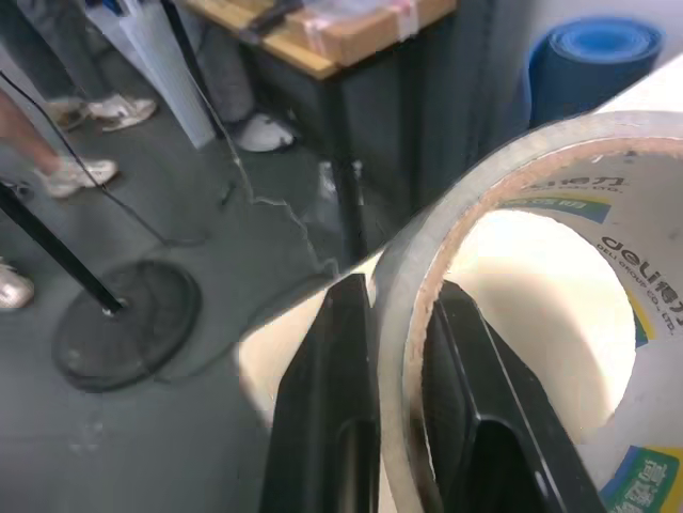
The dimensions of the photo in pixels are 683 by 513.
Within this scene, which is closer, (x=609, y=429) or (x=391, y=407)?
(x=391, y=407)

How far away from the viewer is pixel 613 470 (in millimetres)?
110

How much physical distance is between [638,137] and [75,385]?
3.948ft

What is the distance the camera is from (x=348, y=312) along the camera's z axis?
0.071m

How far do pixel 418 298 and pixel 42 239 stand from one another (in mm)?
971

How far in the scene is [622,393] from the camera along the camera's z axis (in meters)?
0.120

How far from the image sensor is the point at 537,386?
2.47 inches

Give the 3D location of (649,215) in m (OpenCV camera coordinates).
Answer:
(0.072, -0.010, 0.098)

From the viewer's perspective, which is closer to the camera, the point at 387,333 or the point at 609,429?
the point at 387,333

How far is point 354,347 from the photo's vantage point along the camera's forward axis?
64mm

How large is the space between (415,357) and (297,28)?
0.704 m

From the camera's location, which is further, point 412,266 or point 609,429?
point 609,429

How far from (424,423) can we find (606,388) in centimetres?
8.3

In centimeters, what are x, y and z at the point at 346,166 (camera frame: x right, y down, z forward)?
(1.0, -17.7, 80.9)

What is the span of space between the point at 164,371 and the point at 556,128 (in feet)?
3.543

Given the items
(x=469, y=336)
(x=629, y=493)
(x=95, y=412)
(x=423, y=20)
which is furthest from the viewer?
(x=95, y=412)

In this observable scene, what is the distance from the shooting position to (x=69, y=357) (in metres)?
1.052

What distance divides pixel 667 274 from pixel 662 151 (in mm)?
45

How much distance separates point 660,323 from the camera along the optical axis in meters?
0.114

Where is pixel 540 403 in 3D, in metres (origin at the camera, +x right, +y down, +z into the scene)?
(0.029, 0.021, 0.061)

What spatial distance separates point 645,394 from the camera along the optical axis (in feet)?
0.376

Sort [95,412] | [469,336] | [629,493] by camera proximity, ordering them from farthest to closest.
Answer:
[95,412]
[629,493]
[469,336]

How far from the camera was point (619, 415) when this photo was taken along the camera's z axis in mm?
118
